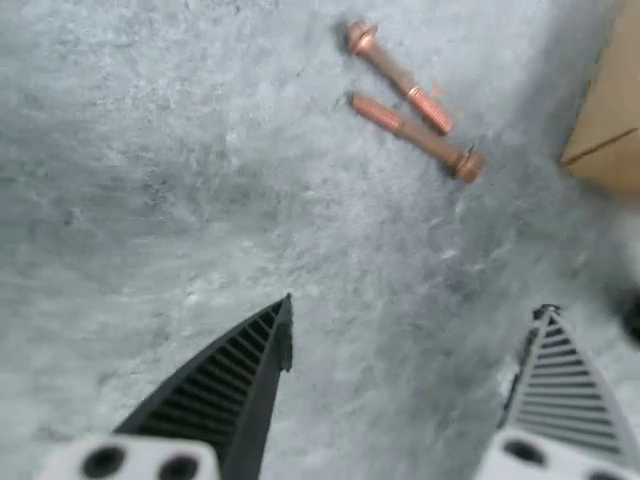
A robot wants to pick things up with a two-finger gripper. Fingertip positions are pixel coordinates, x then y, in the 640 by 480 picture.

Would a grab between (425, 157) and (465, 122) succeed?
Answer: No

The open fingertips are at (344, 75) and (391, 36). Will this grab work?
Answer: Yes

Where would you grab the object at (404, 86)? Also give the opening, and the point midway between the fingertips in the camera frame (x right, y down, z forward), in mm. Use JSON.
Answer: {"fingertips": [[341, 68], [397, 50]], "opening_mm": 35, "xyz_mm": [27, -97, 244]}

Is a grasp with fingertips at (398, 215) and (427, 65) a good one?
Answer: No

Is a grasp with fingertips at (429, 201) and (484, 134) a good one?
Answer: Yes

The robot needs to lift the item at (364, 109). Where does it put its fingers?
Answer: [[344, 87], [482, 186]]

